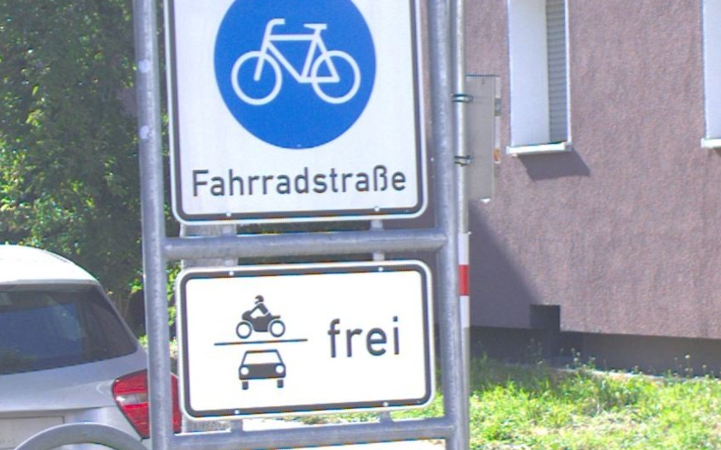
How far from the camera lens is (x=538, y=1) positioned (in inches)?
955

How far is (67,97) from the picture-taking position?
25380 mm

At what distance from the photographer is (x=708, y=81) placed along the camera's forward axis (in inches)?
854

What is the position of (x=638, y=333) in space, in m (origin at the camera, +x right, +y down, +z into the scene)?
(2.16, 0.84, 22.89)

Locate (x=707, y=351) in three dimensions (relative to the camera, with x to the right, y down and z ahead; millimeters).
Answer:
(2619, 950, 22193)

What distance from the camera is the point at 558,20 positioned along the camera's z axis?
24315mm

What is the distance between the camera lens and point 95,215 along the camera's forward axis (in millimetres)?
27365

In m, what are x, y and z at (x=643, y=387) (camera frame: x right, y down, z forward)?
(1.90, 1.09, 19.80)

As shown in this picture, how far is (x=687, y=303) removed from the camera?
22.0m

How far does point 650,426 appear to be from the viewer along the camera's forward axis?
58.6 ft

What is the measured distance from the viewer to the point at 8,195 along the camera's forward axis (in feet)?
91.0

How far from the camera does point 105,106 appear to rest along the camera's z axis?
25473mm
